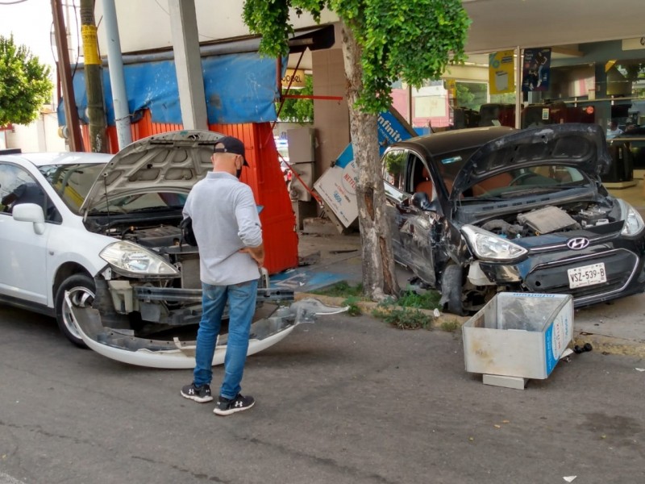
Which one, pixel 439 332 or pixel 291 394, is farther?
pixel 439 332

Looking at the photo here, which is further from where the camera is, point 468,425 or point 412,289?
point 412,289

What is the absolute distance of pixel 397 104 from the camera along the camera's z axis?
14.5m

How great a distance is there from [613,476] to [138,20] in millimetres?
9866

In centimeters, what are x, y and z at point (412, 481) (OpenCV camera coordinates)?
(48, 129, 371)

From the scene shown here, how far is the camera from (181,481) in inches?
150

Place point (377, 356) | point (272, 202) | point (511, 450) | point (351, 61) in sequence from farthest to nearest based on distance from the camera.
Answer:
point (272, 202) → point (351, 61) → point (377, 356) → point (511, 450)

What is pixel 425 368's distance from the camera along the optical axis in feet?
18.2

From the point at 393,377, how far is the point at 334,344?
3.42 ft

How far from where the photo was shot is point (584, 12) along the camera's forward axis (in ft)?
31.7

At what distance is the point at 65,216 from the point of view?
249 inches

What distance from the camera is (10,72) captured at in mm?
18125

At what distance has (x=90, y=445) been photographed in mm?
4312

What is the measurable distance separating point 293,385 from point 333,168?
6218 millimetres

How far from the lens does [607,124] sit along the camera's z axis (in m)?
13.1

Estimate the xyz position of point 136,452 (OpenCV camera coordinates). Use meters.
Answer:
(-1.13, 1.28, 4.20)

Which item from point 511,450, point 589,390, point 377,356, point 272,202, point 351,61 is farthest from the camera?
point 272,202

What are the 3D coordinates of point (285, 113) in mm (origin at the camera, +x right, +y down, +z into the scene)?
(-1114, -3820, 20516)

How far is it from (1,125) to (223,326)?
1557 cm

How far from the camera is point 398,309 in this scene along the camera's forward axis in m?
6.82

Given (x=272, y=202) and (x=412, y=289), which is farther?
(x=272, y=202)

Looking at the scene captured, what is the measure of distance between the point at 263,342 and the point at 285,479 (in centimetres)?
189

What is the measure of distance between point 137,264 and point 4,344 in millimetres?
1862
